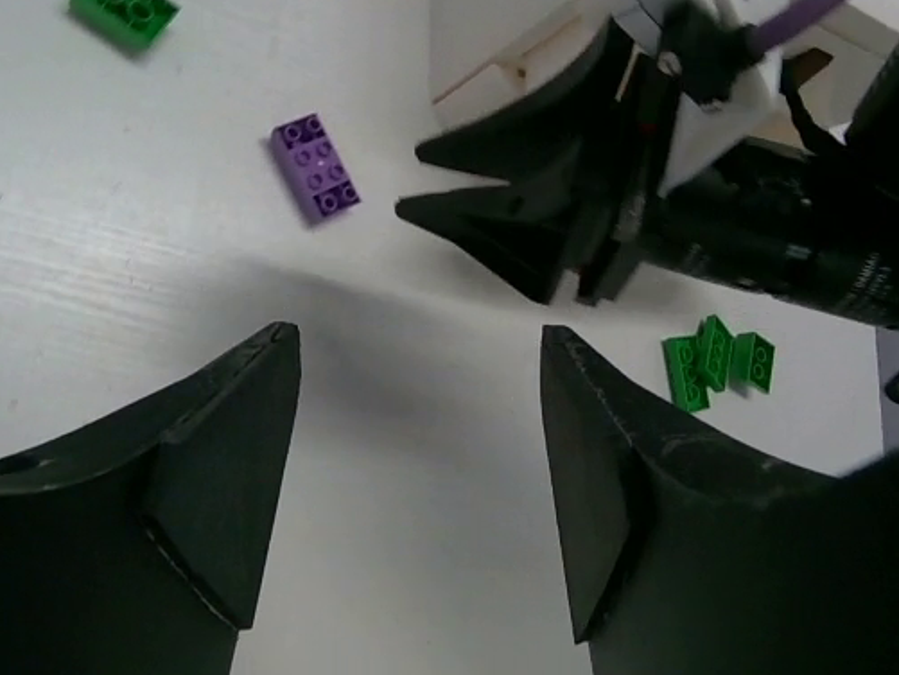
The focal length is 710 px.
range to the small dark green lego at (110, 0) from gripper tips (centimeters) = 34
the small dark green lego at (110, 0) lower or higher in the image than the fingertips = higher
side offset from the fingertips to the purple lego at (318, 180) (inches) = 3 left
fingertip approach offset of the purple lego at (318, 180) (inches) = 9
